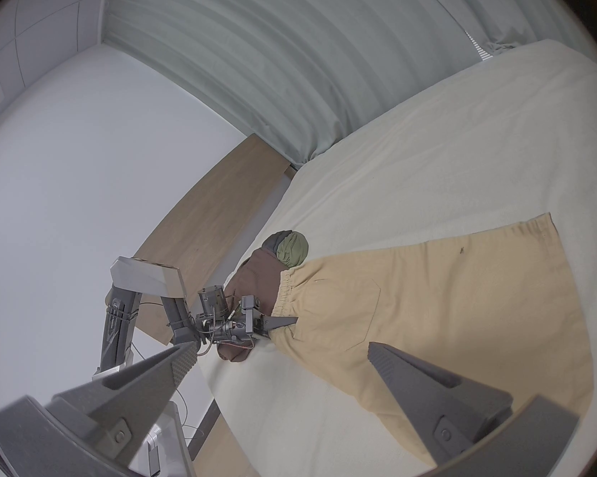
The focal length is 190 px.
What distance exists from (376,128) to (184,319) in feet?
3.518

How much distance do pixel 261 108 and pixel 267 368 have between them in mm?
1488

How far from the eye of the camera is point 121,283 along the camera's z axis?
0.843ft

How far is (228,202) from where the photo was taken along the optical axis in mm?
1093

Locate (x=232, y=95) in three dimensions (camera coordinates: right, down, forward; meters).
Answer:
(-0.457, -1.064, 1.123)

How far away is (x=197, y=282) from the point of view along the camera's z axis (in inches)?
34.29

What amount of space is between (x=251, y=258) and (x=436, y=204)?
1.901ft

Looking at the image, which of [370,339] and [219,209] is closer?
[370,339]

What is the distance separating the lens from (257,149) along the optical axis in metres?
1.326

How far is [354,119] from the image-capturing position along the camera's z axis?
3.449ft

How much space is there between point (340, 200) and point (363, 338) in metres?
0.456

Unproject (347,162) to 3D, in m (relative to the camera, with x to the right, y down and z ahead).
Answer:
(0.218, -0.336, 0.789)

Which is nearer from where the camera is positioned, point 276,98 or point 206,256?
point 206,256

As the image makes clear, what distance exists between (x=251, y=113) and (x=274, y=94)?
257mm

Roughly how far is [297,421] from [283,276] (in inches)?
11.48

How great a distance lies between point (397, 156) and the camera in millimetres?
509

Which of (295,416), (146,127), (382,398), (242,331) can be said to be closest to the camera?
(382,398)

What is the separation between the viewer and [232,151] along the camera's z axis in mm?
1199

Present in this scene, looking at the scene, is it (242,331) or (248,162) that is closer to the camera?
(242,331)

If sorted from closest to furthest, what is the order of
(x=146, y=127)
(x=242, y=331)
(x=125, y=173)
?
(x=242, y=331), (x=125, y=173), (x=146, y=127)

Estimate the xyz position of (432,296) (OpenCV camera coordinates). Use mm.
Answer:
(179, 73, 210)

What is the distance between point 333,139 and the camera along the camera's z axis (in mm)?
1179

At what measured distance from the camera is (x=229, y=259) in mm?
1023
